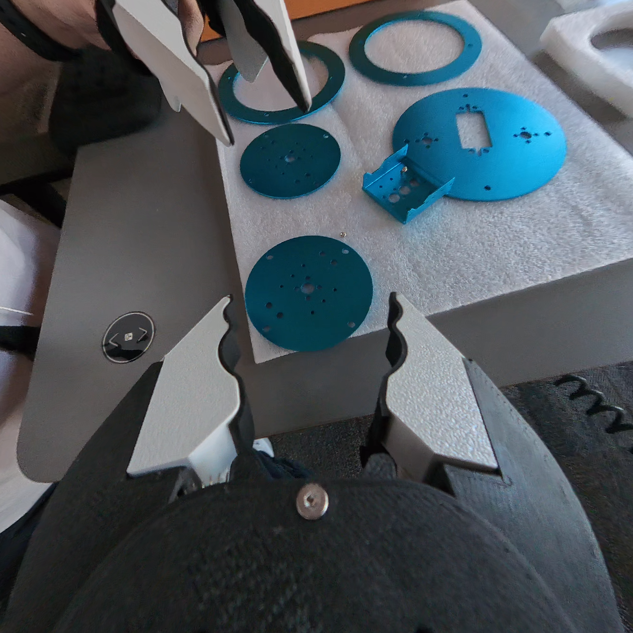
Where along the depth axis is the surface at <293, 182>, counting from the camera? Answer in m. 0.200
Which one is closer up, the surface at <255, 330> or the surface at <440, 452>? surface at <440, 452>
How much further away from here is the surface at <260, 449> than the surface at <39, 433>? Answer in m. 0.535
Depth estimate for the tiny silver screw at <342, 234>, please. Answer in m. 0.180
What is the distance between the camera and the surface at <209, 403>? Answer in m. 0.074
Camera distance of the surface at <462, 96>? Answer in m. 0.217
Report the point-to-point distance between the surface at <39, 433> and the tiny silver screw at <342, 234>. Answer in m. 0.219
